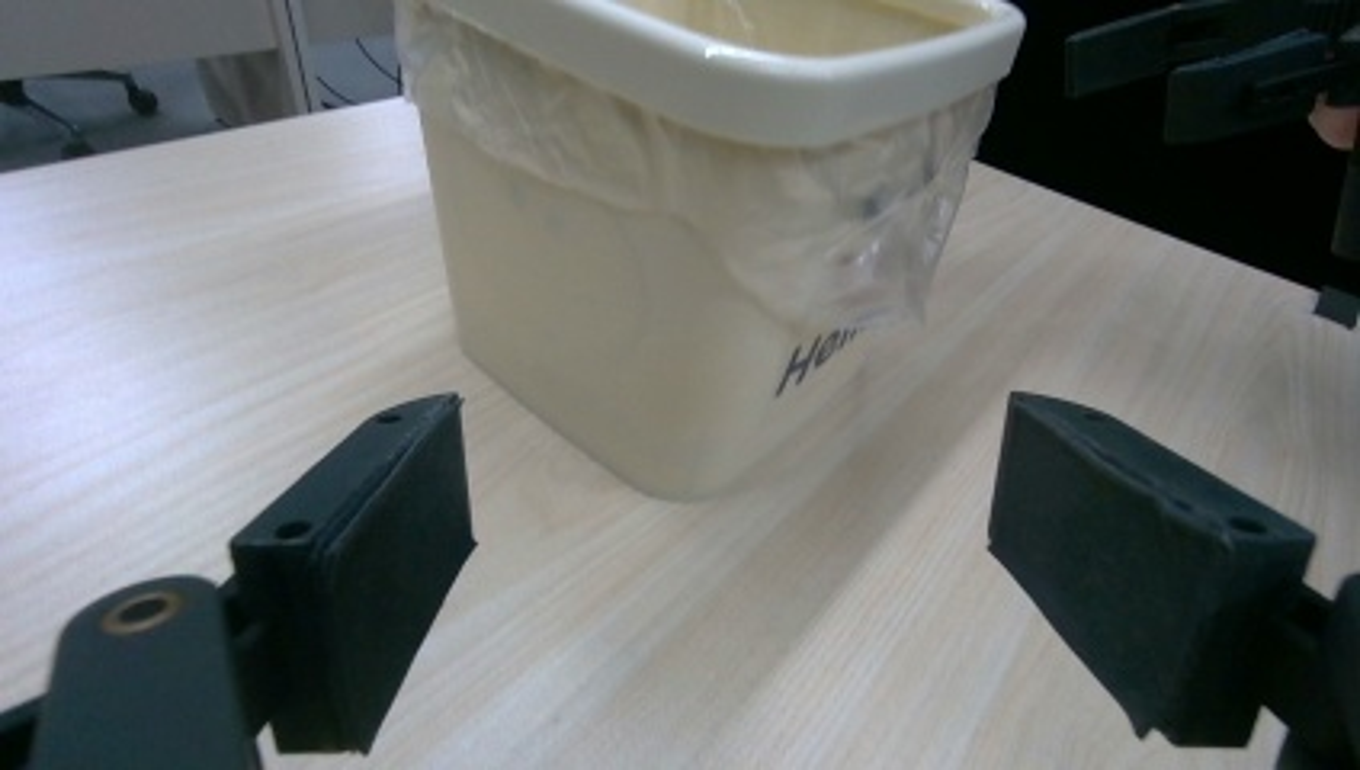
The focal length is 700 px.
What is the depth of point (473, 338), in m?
0.276
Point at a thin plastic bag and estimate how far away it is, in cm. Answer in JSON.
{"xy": [822, 219], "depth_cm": 17.7}
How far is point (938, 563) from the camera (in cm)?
24.1
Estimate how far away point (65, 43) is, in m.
1.282
